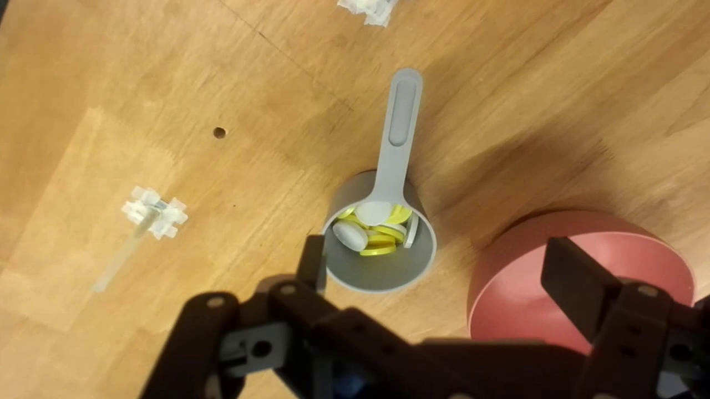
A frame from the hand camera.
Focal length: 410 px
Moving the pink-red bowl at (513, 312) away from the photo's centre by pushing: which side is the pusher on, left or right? left
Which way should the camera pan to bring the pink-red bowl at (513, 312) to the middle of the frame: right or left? right
